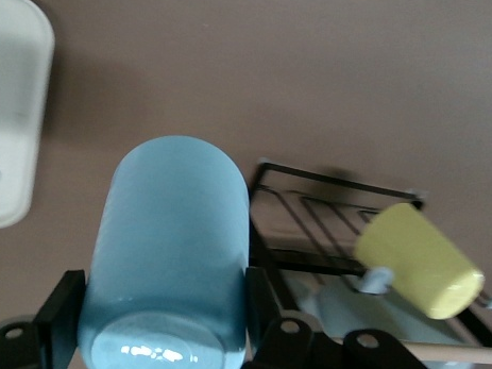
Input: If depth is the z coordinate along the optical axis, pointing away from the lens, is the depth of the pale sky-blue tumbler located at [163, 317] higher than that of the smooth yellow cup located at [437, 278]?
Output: No
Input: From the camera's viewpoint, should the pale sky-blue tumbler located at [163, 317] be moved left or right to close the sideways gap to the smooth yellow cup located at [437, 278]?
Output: Right
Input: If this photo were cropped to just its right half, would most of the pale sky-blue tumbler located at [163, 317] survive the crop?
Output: No
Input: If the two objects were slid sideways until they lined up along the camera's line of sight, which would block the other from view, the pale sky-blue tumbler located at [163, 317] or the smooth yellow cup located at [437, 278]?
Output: The pale sky-blue tumbler
